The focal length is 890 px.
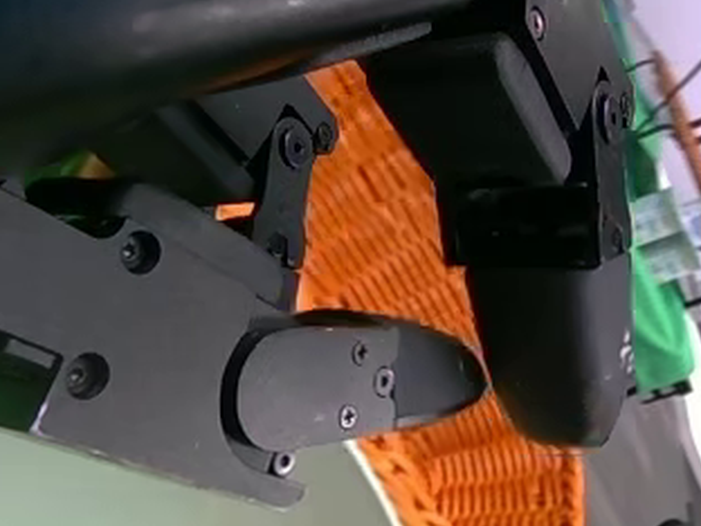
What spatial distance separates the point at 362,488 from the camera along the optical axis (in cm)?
24.7

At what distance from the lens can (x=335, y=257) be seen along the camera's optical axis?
1.456 feet

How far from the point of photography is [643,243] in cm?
98.2

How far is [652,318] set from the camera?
0.948 meters

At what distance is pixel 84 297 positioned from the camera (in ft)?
0.286

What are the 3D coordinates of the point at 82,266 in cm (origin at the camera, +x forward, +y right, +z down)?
(8.7, -2.4, 0.0)

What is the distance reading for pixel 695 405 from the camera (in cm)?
112.3

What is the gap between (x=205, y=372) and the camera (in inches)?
3.88

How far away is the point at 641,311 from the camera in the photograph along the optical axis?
948 mm

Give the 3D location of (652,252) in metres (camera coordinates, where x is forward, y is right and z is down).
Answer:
(0.981, 0.348, -0.011)

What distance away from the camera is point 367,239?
0.442 m
